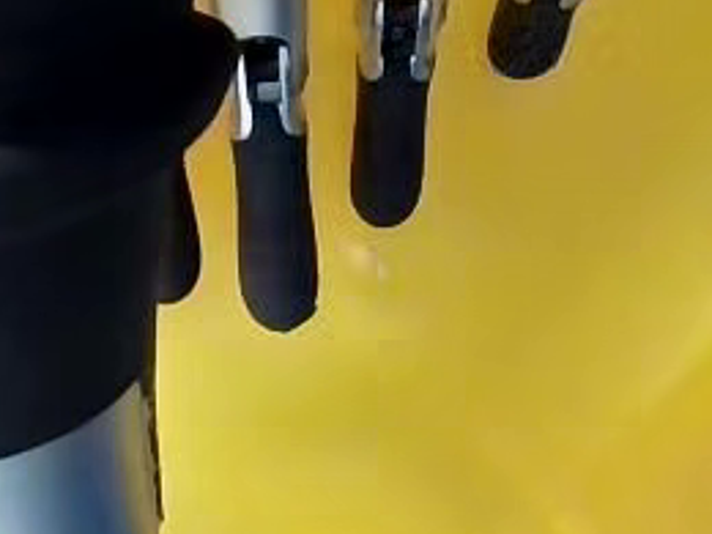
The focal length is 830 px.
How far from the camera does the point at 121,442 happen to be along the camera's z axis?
0.071 meters

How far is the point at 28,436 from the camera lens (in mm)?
63

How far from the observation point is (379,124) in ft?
0.504

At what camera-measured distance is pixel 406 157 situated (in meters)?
0.158

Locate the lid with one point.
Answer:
(647, 97)

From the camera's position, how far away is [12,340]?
2.32 inches

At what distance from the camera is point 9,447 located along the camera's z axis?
6.3 cm

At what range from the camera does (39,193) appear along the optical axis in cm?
5.3

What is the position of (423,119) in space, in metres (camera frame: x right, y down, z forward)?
(0.012, -0.028, 0.156)

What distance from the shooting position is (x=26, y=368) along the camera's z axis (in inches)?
2.39

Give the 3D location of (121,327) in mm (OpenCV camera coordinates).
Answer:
(-19, 5, 66)
